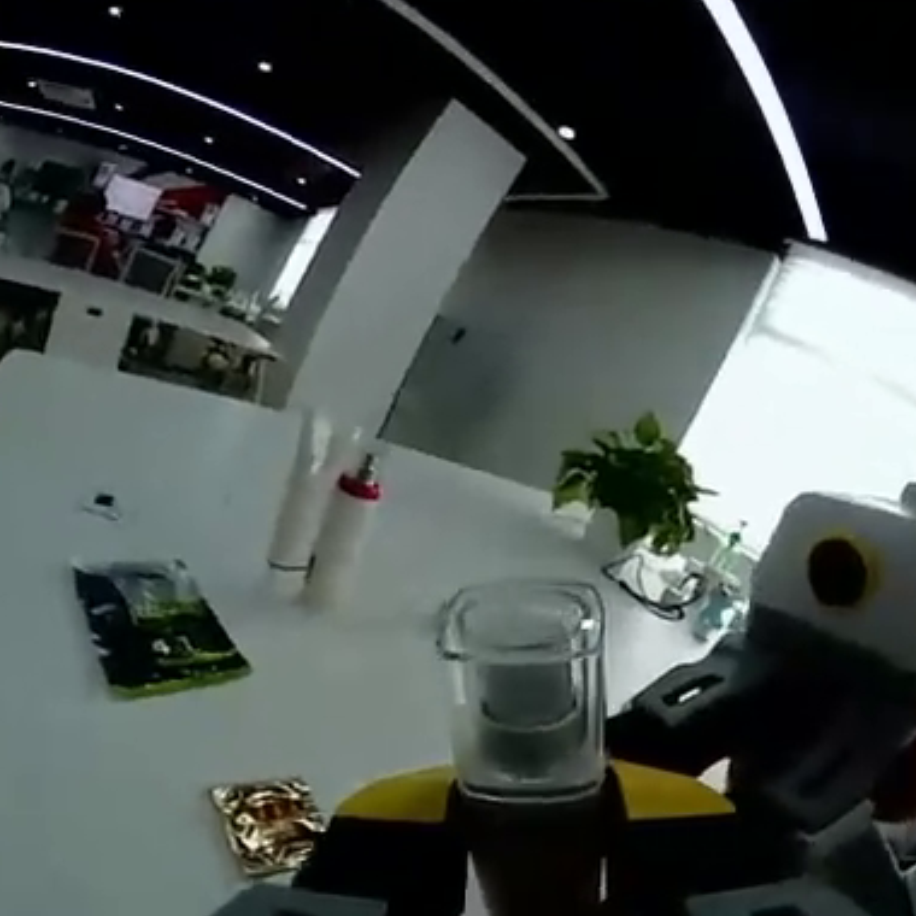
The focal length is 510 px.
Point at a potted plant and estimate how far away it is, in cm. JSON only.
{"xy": [635, 478], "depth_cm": 120.5}
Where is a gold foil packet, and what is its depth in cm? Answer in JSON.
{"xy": [276, 823], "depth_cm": 23.2}
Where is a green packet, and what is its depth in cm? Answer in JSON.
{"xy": [157, 635], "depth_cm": 30.4}
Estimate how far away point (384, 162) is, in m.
2.364
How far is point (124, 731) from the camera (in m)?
0.218
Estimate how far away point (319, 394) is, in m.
2.653
